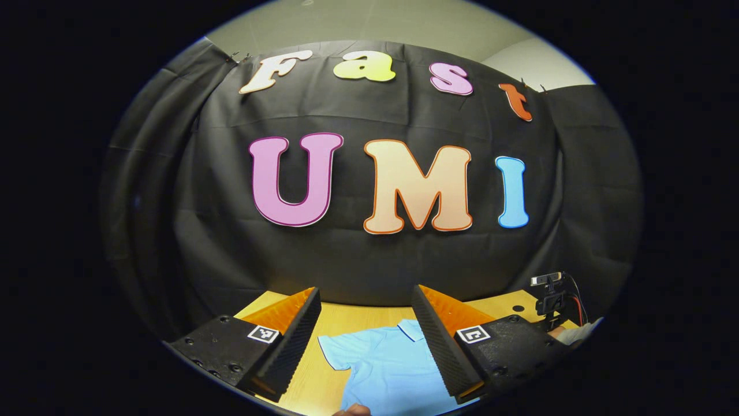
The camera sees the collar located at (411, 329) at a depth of 16.0 inches.
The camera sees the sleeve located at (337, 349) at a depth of 12.8 inches.
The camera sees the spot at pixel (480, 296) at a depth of 21.1 inches.
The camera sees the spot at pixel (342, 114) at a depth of 19.7 inches.
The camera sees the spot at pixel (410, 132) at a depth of 20.0 inches.
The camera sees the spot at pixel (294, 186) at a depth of 19.7 inches.
